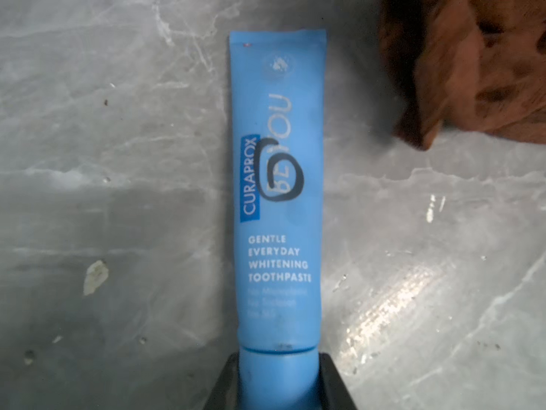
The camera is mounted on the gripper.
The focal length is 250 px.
gap fingertips the blue plastic toothpaste tube near (276, 193) (millimeters) = 61
